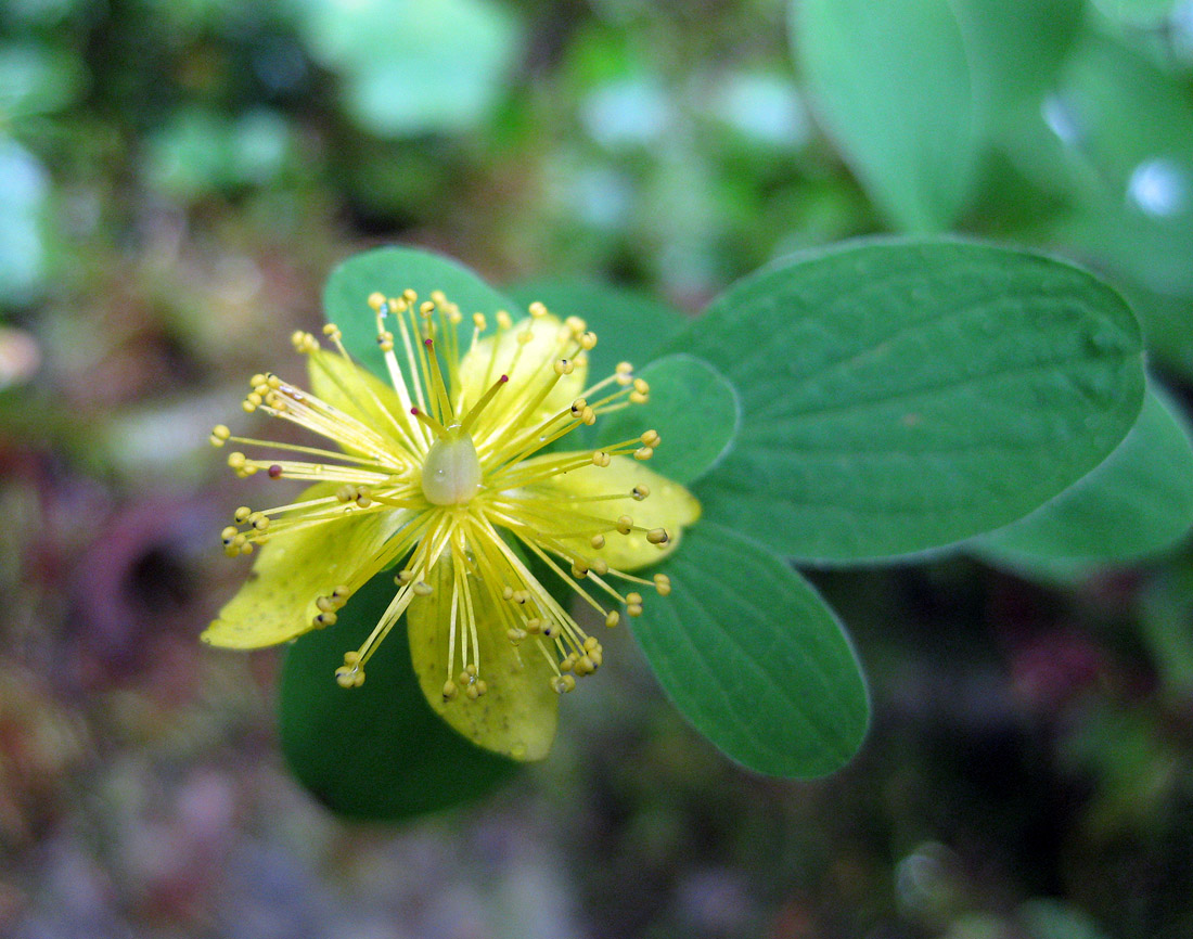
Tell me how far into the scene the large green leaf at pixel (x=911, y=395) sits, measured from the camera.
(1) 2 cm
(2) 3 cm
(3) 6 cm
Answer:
3
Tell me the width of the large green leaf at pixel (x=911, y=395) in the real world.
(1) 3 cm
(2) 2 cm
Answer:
2
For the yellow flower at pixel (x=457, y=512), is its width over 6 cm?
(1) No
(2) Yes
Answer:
1
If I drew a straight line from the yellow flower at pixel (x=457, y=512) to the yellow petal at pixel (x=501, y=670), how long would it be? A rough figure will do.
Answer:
1 cm
